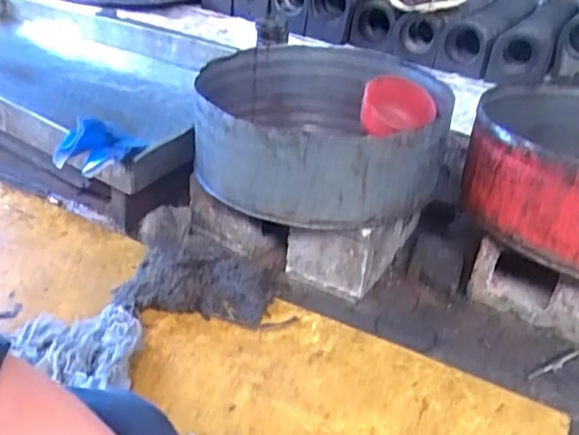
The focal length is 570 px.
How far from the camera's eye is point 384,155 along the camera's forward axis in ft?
3.479

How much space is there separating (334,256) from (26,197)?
0.826 metres

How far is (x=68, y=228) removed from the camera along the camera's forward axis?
1371 millimetres

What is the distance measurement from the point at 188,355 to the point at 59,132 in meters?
0.661

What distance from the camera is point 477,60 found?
239.7cm

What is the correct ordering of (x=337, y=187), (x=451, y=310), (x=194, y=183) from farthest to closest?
(x=194, y=183)
(x=451, y=310)
(x=337, y=187)

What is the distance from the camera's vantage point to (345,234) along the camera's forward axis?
1.107 metres

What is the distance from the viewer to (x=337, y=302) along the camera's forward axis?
118.6 cm

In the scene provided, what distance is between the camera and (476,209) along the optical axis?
114.8 cm

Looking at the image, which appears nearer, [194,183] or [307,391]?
[307,391]

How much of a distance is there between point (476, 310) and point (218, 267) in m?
0.545

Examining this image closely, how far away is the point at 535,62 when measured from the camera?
2337 mm

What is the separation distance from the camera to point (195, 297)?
1137mm

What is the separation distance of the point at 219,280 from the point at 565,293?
0.681 metres

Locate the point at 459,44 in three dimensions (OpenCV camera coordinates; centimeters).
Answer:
(70.2, -71.4, 236.8)

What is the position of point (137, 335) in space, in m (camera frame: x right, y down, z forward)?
(-0.276, 0.213, 1.039)

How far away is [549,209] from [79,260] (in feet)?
3.185

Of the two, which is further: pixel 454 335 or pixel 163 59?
pixel 163 59

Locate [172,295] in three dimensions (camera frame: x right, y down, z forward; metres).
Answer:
(-0.225, 0.149, 1.098)

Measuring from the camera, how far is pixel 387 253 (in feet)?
4.229

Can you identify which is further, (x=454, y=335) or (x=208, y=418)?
(x=454, y=335)

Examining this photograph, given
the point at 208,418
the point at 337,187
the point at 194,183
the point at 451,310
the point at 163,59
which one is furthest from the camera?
the point at 163,59

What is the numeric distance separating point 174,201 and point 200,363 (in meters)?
0.486
